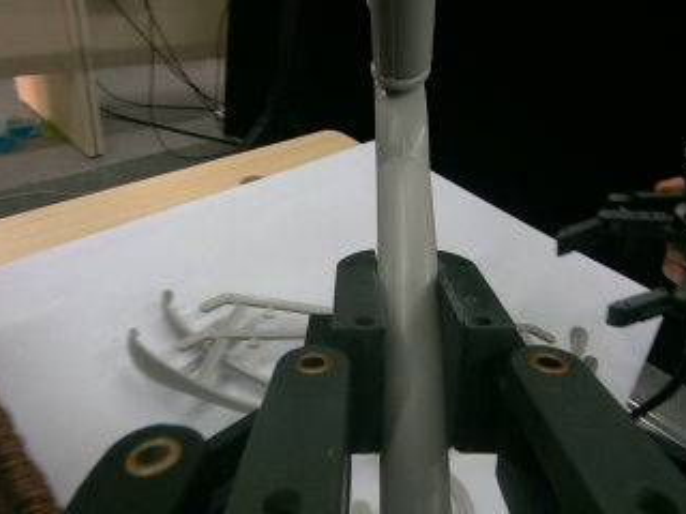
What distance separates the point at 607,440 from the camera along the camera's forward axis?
2.03 inches

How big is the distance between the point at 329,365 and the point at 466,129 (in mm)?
1187

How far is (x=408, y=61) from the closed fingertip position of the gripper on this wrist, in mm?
64

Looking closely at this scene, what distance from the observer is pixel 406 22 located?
0.384 feet

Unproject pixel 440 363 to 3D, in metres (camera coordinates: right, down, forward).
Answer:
(0.019, 0.020, 0.088)

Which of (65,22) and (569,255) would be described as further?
(65,22)

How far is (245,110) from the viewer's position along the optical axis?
1633 mm

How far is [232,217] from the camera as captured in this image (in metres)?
0.548

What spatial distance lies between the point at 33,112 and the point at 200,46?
729 millimetres

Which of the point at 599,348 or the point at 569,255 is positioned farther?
the point at 569,255

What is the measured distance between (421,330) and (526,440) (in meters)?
0.030

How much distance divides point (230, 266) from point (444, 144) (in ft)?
2.905

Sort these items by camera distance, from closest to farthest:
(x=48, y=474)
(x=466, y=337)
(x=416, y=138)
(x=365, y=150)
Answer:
(x=466, y=337) → (x=416, y=138) → (x=48, y=474) → (x=365, y=150)

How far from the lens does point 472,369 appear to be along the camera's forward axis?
0.075 meters

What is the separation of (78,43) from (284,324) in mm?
1503

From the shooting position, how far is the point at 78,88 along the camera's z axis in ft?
5.222

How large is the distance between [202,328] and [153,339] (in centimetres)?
4.1

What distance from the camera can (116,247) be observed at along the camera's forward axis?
47.4 centimetres

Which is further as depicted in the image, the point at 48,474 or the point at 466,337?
the point at 48,474

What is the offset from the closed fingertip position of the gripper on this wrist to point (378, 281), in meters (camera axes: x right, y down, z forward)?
(-0.008, -0.001, -0.015)

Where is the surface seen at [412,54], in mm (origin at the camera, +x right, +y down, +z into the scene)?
(19, -56, 127)

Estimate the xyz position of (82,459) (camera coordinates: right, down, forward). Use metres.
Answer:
(-0.172, 0.134, 0.312)

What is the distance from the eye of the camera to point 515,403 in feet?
0.212

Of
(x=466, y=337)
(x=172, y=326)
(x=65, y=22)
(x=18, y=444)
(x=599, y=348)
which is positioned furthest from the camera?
(x=65, y=22)

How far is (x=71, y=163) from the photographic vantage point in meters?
1.702

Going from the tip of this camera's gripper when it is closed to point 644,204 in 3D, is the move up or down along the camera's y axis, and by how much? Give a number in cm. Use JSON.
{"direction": "up", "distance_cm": 4.8}

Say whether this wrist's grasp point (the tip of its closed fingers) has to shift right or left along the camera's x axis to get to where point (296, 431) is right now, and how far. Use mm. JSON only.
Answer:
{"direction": "left", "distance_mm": 21}
